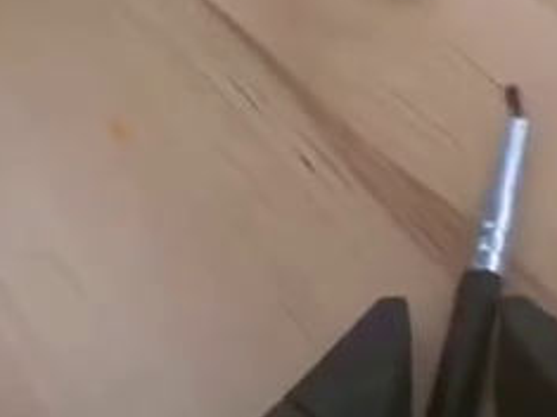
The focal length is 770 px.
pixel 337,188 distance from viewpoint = 4.4 inches
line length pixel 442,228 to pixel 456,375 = 0.8 inches
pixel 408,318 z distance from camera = 3.8 inches
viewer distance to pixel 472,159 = 4.4 inches
